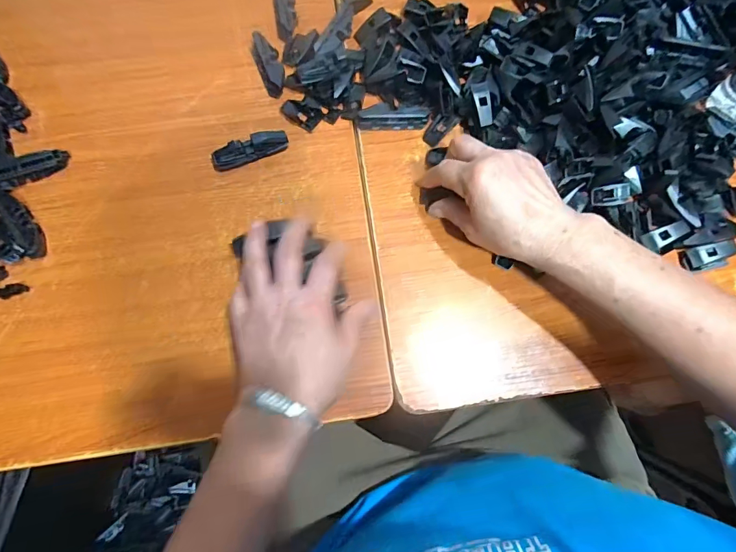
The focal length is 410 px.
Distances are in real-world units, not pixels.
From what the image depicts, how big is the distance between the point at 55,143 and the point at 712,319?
0.579m

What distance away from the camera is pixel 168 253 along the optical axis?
1.244ft

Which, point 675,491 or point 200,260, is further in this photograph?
point 675,491

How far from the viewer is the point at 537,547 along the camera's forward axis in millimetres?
224

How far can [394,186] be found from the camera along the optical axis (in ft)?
1.314

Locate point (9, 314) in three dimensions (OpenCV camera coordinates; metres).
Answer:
(-0.321, 0.035, 0.363)

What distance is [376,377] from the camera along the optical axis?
0.351m

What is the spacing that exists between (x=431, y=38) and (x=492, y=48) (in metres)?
0.069

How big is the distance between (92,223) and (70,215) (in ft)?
0.084

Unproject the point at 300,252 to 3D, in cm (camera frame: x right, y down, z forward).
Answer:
(-5.5, -1.9, 33.6)

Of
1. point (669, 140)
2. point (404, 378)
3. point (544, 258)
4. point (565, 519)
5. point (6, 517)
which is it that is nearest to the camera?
point (565, 519)

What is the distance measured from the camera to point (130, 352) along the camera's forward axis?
35.3 cm

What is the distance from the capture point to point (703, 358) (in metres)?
0.268

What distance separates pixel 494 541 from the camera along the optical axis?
9.35 inches

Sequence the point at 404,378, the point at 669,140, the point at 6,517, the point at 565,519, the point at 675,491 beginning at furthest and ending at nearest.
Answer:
the point at 675,491
the point at 6,517
the point at 669,140
the point at 404,378
the point at 565,519

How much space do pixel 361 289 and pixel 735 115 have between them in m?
0.430

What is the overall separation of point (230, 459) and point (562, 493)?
0.709 ft

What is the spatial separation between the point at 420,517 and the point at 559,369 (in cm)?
17.2

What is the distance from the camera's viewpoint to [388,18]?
1.430 feet

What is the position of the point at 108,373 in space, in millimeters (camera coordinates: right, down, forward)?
(-223, 83, 348)

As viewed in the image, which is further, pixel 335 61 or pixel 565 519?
pixel 335 61

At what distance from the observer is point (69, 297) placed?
368mm

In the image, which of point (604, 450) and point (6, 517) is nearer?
point (604, 450)
